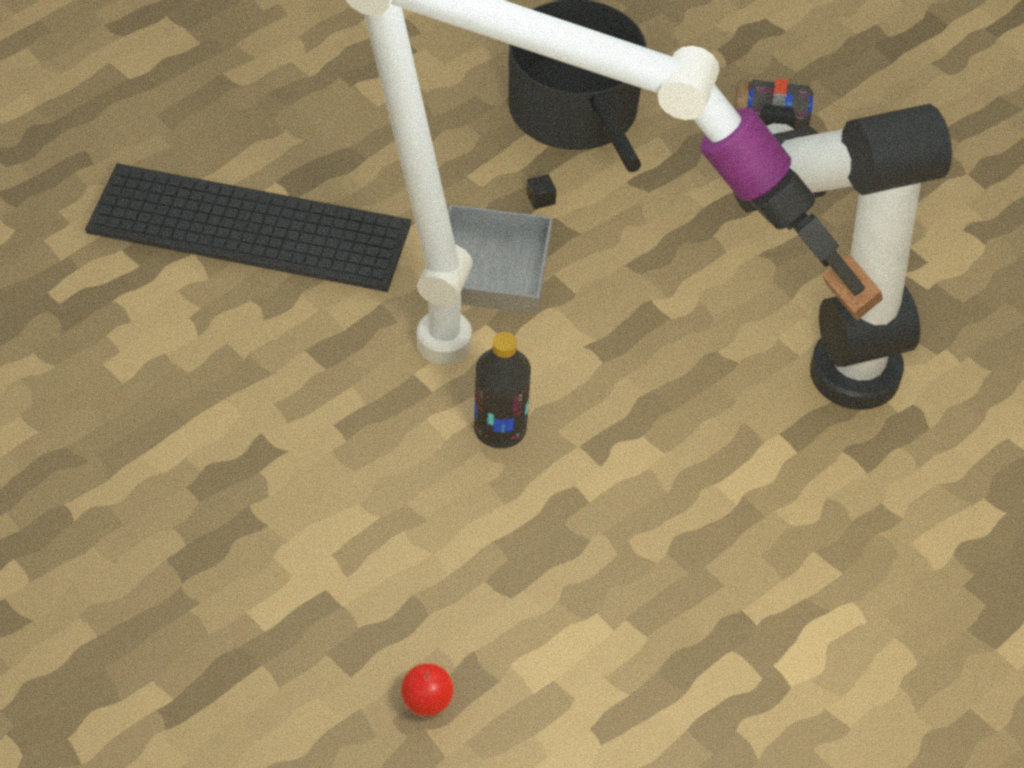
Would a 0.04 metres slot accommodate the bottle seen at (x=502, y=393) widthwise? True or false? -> False
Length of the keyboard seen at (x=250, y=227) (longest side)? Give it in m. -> 0.43 metres
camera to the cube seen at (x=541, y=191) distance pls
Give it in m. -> 2.77 metres
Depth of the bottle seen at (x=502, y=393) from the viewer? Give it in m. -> 2.44 metres
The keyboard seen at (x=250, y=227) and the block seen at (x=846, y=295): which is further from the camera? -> The keyboard
